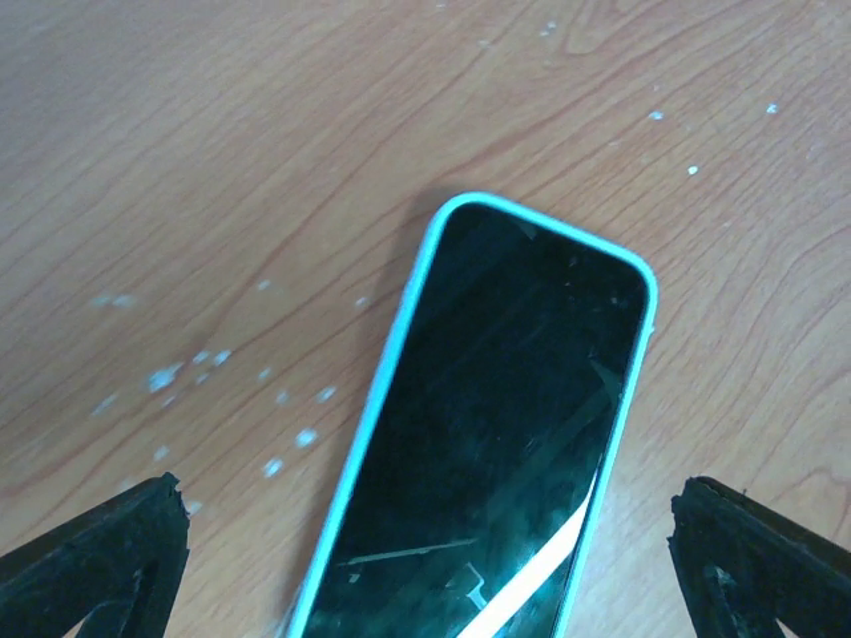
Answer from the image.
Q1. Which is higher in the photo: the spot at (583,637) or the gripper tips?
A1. the gripper tips

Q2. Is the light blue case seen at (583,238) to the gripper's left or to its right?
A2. right

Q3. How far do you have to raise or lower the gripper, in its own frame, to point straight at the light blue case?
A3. up by 0.027 m

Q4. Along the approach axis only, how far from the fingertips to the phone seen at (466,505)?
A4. ~0.043 m

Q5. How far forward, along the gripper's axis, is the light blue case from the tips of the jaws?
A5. ~0.085 m

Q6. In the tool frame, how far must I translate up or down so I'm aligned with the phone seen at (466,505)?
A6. down by 0.041 m

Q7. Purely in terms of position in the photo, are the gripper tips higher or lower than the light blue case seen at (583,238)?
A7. lower

